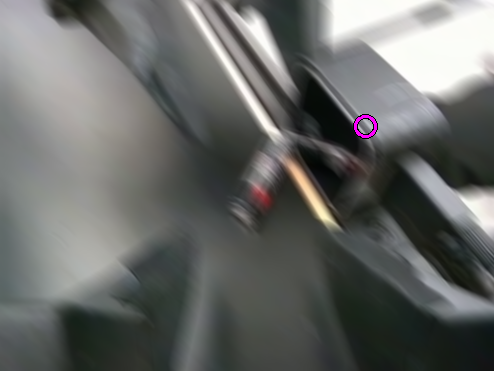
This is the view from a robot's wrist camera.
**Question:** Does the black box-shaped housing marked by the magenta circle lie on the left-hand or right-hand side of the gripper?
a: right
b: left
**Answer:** a: right

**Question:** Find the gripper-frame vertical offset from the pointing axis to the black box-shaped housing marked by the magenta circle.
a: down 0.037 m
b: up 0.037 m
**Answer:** b: up 0.037 m

